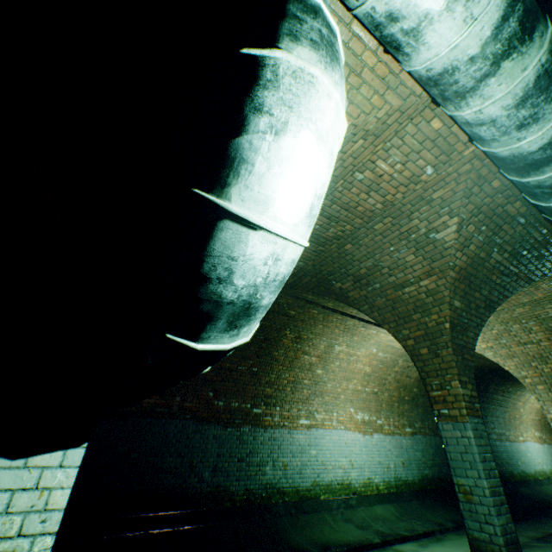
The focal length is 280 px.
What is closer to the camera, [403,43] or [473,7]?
[473,7]

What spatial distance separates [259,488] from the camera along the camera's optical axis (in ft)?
21.9

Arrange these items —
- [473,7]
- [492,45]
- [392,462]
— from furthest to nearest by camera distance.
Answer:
[392,462], [492,45], [473,7]

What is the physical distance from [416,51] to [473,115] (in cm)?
66

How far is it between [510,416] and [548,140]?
18967 mm

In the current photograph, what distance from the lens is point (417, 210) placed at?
383 cm

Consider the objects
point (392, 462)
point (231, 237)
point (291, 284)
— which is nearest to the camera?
point (231, 237)

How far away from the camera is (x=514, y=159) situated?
2182 millimetres

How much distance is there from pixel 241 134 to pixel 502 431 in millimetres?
19667

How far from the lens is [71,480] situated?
1.51 meters

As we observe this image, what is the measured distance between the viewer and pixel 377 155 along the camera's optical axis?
3.21m

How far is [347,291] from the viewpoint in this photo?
5.31m

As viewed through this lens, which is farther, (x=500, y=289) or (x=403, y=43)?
(x=500, y=289)

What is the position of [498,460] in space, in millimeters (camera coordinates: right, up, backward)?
(10430, -8647, -12961)

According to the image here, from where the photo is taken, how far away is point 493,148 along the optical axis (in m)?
2.15

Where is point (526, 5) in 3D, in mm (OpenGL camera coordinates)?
(1342, 1448, -1479)

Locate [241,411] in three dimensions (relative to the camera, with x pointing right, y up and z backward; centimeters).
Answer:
(-91, -353, -717)

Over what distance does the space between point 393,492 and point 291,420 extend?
170 inches

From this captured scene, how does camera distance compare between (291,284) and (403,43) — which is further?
(291,284)

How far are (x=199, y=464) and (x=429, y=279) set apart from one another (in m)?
6.16

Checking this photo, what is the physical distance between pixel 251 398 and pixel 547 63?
7.72 metres

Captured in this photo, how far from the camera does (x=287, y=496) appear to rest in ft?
22.9

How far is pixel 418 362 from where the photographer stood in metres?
4.63
